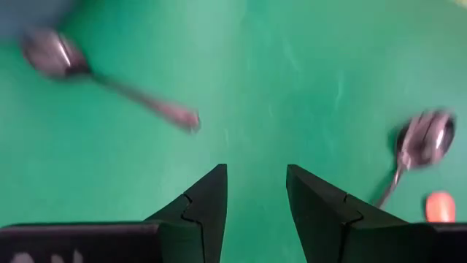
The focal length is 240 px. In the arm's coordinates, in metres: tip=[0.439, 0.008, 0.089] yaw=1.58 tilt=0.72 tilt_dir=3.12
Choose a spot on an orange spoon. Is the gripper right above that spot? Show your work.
Orange spoon: at (440, 209)
Going straight down, the gripper lands at: (246, 195)
Offset right in the image ≈ 0.155 m
Offset up in the image ≈ -0.010 m
Image right, in the arm's axes = (cos(yaw), sin(yaw)) = (cos(1.58), sin(1.58)) = (-0.009, 1.000)
Image up, in the arm's axes = (-sin(yaw), cos(yaw)) = (-1.000, -0.009)
Move = offset right · image right + offset up · image up = 0.155 · (-0.009, 1.000) + (-0.010) · (-1.000, -0.009) = (0.009, 0.155) m
Goal = tip + move = (0.439, 0.008) + (0.009, 0.155) = (0.448, 0.163) m
Length of the move = √(0.009² + 0.155²) = 0.155 m
Lined up (within 0.02 m)? 0.155 ≥ 0.02, so no
